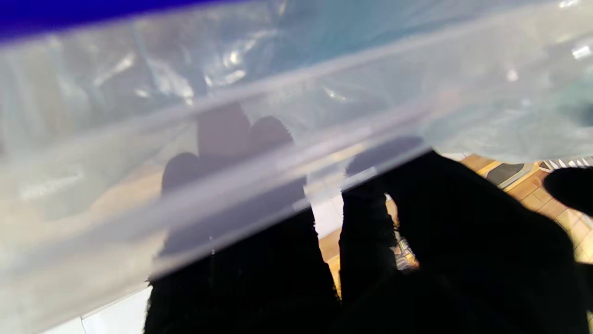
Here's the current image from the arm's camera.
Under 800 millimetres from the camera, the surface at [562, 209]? Yes.
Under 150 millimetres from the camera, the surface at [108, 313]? No.
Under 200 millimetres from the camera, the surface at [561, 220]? No.
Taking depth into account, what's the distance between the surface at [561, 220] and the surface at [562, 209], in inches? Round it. It comes to 1 inch.
